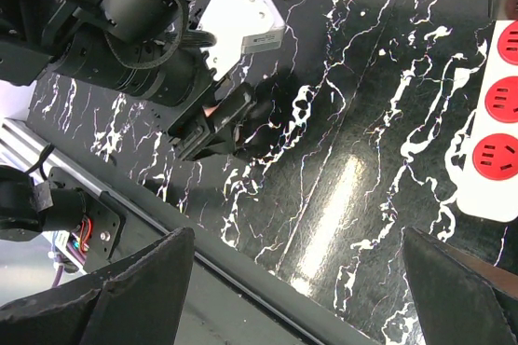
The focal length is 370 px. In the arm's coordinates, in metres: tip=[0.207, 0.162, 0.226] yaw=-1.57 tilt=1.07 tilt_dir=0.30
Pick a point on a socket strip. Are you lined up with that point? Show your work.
Socket strip: pixel (483, 198)
Spot straight below the gripper: (407, 233)
Offset right in the picture ≈ 0.065 m
Offset up in the picture ≈ 0.027 m
Picture right, in the arm's axes = (cos(yaw), sin(yaw)) = (cos(-1.57), sin(-1.57)) = (0.001, -1.000)
Picture up, in the arm's axes = (-sin(yaw), cos(yaw)) = (1.000, 0.001)
Move = offset right × picture right + offset up × picture up = 0.065 × (0.001, -1.000) + 0.027 × (1.000, 0.001) = (0.027, -0.065) m
Target = tip + move = (0.207, 0.162) + (0.027, -0.065) = (0.234, 0.097) m
Length of the move = √(0.027² + (-0.065)²) = 0.070 m
Lined up (within 0.02 m)? 0.070 ≥ 0.02, so no
